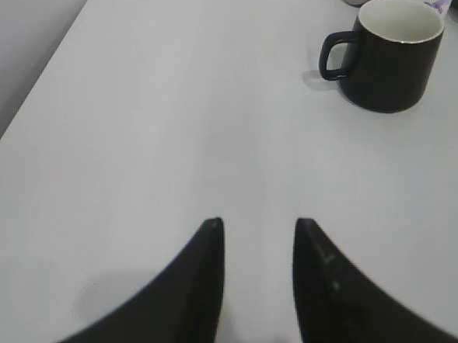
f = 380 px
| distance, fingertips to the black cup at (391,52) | 294 millimetres |
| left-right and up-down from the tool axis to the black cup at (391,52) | 127 millimetres right / 27 millimetres up |
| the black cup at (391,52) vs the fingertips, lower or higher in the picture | higher |
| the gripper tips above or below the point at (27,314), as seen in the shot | above |
